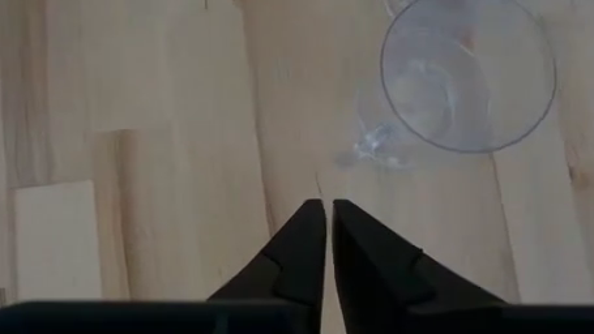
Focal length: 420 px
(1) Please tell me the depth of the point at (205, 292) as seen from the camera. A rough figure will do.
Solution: 23 cm
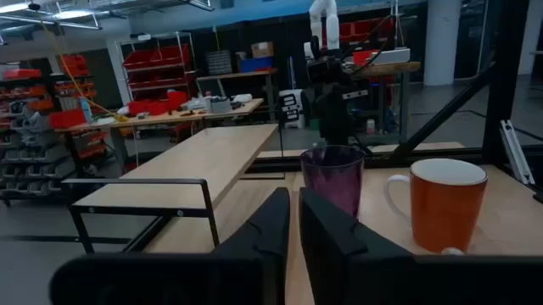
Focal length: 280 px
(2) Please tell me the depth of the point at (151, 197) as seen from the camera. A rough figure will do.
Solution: 35 cm
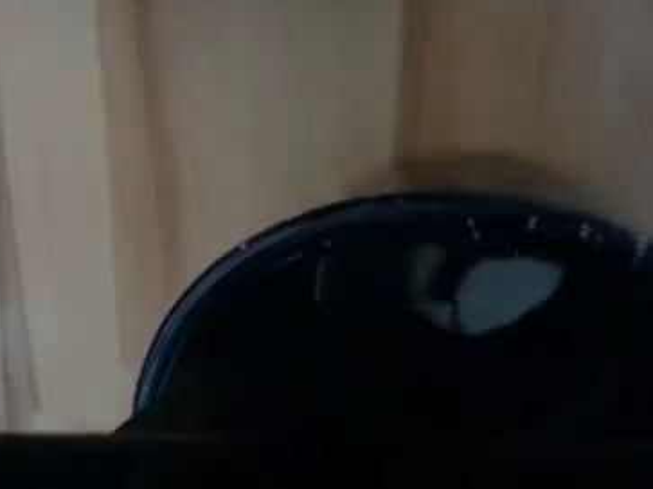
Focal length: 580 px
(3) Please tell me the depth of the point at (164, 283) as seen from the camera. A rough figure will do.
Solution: 19 cm
